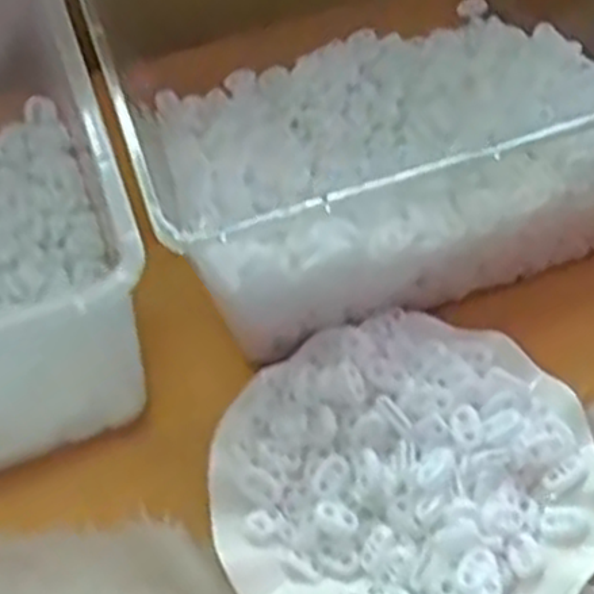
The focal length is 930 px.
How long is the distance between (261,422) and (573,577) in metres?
0.17

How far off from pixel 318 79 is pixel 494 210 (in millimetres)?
202

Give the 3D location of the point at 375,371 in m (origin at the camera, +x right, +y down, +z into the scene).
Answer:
(0.040, 0.038, 0.472)

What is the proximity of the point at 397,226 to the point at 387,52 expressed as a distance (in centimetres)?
22.2

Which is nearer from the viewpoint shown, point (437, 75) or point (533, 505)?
point (533, 505)

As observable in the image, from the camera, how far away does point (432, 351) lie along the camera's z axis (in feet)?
1.53

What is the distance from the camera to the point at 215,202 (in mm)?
487

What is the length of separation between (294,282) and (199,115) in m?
0.20

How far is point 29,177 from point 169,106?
10.3cm

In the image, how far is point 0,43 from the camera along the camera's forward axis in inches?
25.63

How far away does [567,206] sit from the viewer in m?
0.48

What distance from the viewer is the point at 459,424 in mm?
450

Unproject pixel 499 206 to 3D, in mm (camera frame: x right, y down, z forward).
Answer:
(103, -46, 463)

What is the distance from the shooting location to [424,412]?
1.497 ft

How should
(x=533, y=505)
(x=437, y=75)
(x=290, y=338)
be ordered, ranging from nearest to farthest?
(x=533, y=505), (x=290, y=338), (x=437, y=75)

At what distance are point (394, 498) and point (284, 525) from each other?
0.176 feet

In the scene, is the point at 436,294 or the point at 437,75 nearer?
the point at 436,294

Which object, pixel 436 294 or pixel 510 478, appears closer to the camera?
pixel 510 478

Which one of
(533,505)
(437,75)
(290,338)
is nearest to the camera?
(533,505)

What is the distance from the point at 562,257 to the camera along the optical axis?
52.5 centimetres

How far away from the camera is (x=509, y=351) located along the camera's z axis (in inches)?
18.83

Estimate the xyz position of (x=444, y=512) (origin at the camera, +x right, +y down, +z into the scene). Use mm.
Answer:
(69, 100, 429)

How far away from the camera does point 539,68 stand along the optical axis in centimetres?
54.6
